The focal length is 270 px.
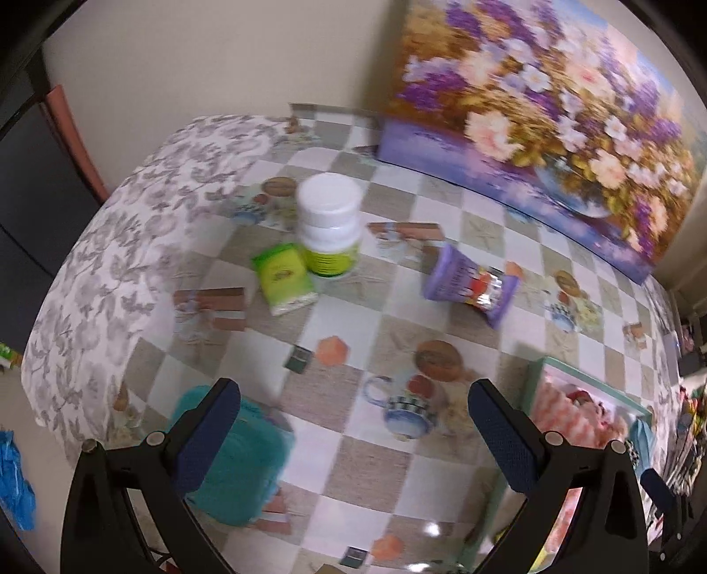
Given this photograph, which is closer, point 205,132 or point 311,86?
point 311,86

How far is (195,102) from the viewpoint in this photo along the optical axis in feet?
1.402

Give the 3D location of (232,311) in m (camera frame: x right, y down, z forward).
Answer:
(-0.123, 0.008, 0.259)

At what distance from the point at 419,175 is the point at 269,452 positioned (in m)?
0.385

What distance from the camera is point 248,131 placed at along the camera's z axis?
408 mm

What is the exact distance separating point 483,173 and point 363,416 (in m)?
0.356

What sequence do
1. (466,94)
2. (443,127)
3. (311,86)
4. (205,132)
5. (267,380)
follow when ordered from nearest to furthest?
(267,380) < (466,94) < (443,127) < (311,86) < (205,132)

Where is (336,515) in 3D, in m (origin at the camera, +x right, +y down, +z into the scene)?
(-0.014, 0.185, 0.183)

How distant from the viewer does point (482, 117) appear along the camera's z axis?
0.888ft

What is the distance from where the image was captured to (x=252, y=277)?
277mm

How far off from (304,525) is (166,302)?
0.895ft

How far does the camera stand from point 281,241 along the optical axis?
11.74 inches

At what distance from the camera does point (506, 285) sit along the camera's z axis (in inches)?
9.80

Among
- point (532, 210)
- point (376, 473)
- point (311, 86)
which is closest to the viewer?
point (376, 473)

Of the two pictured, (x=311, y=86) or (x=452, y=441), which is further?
(x=311, y=86)

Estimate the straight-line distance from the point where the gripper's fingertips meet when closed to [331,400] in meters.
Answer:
0.112

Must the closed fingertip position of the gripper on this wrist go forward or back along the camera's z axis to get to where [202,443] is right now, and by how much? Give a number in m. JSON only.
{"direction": "back", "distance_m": 0.060}

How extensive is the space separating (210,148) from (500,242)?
0.504 meters

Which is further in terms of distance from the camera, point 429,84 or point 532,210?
point 532,210

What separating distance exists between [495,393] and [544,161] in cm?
37.2

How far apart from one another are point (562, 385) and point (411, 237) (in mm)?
257

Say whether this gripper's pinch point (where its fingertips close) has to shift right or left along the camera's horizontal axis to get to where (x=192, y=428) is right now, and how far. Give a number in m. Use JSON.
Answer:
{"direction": "left", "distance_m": 0.051}

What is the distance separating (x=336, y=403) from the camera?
0.748ft

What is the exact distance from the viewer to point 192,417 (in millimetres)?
74

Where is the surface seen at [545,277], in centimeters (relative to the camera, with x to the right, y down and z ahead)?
(26.1, -3.5, 29.7)

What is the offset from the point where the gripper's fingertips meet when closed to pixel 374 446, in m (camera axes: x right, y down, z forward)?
(0.019, 0.090, 0.082)

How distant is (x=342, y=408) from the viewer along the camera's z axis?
226mm
